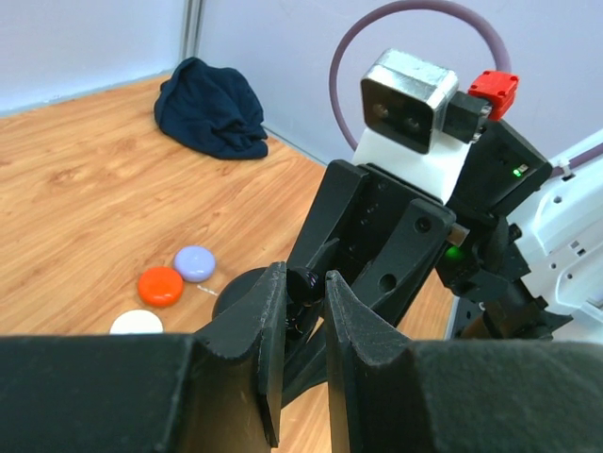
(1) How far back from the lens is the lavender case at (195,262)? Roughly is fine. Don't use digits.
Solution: Four hundred forty-two millimetres.
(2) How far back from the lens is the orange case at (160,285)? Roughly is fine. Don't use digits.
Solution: Four hundred seven millimetres.
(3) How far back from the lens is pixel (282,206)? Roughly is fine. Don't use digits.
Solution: Six hundred three millimetres.
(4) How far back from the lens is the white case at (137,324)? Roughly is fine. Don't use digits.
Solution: Three hundred sixty-seven millimetres.
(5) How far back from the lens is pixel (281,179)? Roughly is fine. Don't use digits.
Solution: Six hundred fifty-one millimetres.
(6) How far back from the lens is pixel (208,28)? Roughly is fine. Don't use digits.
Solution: Seven hundred ninety millimetres.
